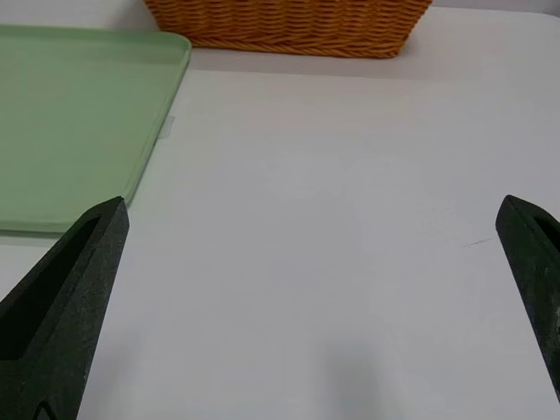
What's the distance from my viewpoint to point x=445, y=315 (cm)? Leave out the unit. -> 23.1
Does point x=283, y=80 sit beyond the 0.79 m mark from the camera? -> no
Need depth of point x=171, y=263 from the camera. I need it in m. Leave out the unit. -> 0.249
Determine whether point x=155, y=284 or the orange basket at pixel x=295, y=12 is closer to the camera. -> point x=155, y=284
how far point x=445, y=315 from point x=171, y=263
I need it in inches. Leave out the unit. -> 5.4
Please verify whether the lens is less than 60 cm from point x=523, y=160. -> yes
